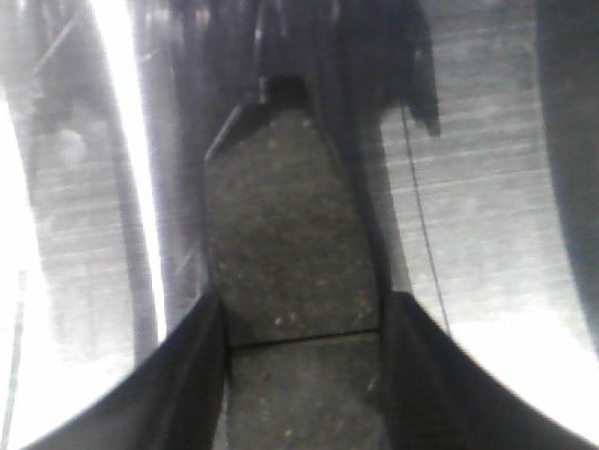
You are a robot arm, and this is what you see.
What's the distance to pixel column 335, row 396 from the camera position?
11.3 cm

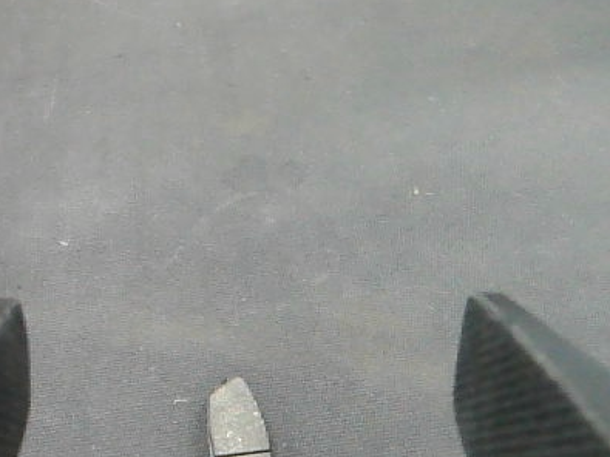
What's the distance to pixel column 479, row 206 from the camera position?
59.7 cm

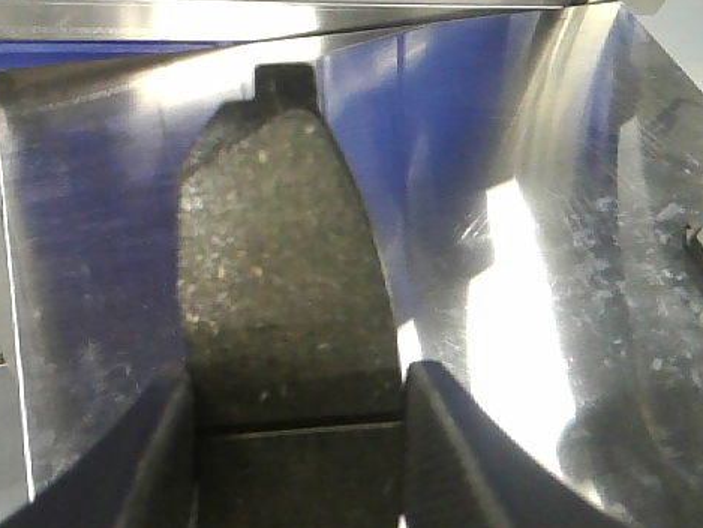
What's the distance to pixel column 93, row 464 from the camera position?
8.6 cm

